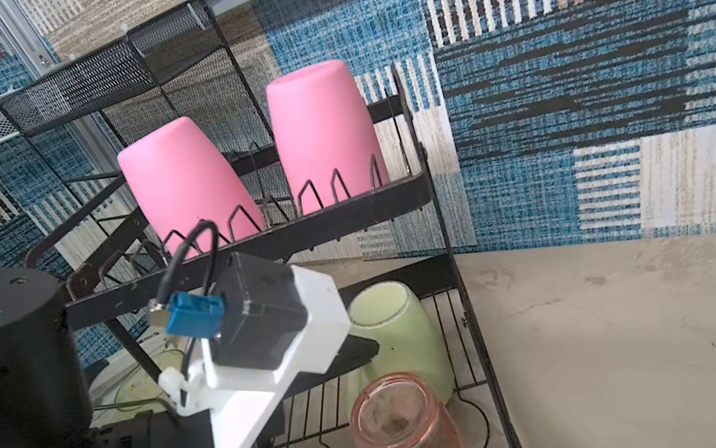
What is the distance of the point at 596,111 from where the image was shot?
1.618 ft

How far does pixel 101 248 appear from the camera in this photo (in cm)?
36.7

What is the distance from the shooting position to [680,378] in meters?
0.34

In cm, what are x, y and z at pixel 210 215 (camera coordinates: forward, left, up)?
(33.5, 10.8, 0.4)

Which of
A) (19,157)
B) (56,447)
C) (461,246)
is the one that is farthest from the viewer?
(19,157)

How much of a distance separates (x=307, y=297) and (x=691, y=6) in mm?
471

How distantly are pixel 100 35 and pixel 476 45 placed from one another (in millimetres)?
566

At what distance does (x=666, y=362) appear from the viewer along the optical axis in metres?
0.36

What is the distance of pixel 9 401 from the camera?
15.7cm

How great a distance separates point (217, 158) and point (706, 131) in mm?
493

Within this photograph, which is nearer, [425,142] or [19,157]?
[425,142]

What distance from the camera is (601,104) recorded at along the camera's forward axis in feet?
1.60

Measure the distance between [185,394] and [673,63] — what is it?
20.53 inches

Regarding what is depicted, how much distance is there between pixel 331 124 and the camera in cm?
30.8

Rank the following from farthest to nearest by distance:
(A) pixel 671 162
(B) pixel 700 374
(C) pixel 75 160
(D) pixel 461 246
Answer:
(C) pixel 75 160, (D) pixel 461 246, (A) pixel 671 162, (B) pixel 700 374

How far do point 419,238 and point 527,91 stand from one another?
0.820 feet

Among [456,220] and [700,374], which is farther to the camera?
[456,220]

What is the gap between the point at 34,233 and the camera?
0.75 m

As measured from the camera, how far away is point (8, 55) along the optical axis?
0.77m

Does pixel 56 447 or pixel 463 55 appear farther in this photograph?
pixel 463 55

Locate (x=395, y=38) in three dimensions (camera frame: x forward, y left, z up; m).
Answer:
(0.550, -0.048, 0.203)

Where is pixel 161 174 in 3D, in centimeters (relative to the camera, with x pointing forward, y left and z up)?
(32.5, 13.7, 3.0)

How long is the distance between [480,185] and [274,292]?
48.3 centimetres
